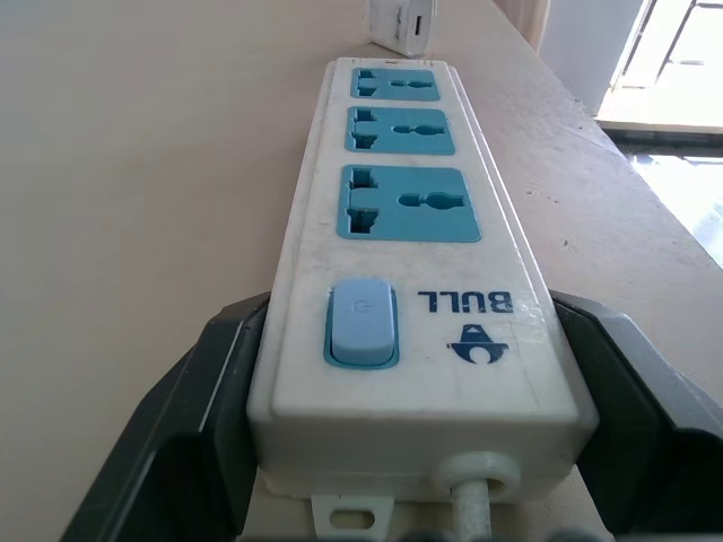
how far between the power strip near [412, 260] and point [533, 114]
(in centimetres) 18.3 cm
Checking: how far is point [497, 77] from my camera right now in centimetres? 27.5 cm
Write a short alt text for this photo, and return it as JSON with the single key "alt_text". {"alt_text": "A white power strip with blue sockets and a blue switch on a pale surface, between two black gripper fingers"}
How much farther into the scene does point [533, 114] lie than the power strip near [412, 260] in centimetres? 14.2 cm
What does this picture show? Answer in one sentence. A white BULL power strip with three blue sockets and a blue switch lies on a light-coloured surface between the black fingers of a gripper, with a small white device behind it.
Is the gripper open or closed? Open, around the power strip
